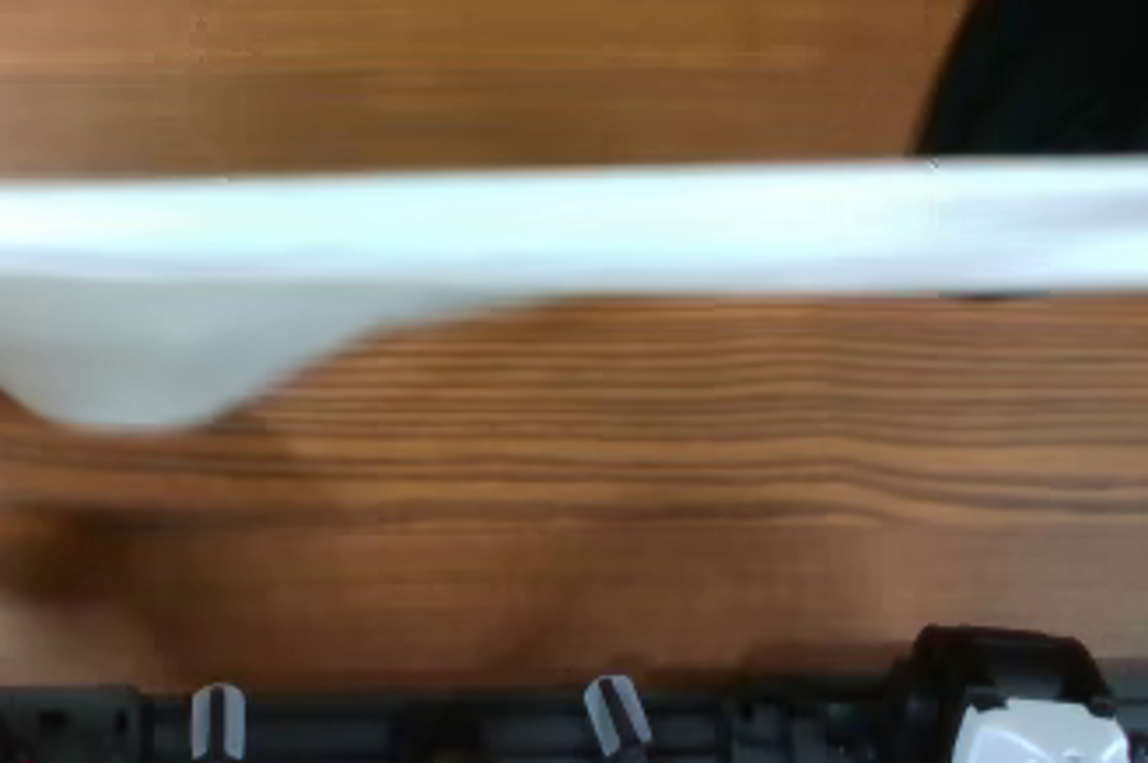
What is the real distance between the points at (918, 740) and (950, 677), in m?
0.04
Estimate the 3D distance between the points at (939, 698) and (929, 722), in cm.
1.2
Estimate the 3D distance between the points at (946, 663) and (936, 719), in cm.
2.5
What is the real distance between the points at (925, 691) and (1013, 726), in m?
0.05
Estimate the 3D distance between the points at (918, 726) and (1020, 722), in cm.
5.6
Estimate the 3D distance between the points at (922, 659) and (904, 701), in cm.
2.0
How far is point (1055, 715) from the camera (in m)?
0.67
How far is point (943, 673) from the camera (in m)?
0.71
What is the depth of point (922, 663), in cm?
71.3
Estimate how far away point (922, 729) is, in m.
0.71
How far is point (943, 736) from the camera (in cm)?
69.8
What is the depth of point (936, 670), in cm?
70.9
